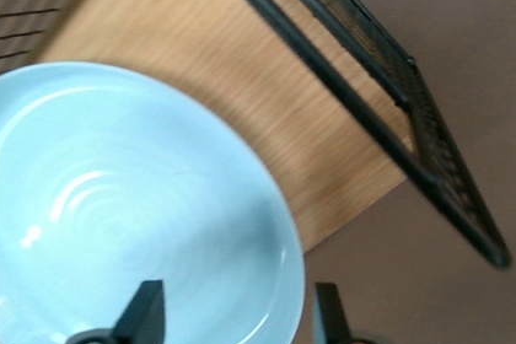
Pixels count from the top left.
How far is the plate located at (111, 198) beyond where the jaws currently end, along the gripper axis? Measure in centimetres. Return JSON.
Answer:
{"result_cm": 7.5}
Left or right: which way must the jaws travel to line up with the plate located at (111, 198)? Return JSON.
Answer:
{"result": "left"}
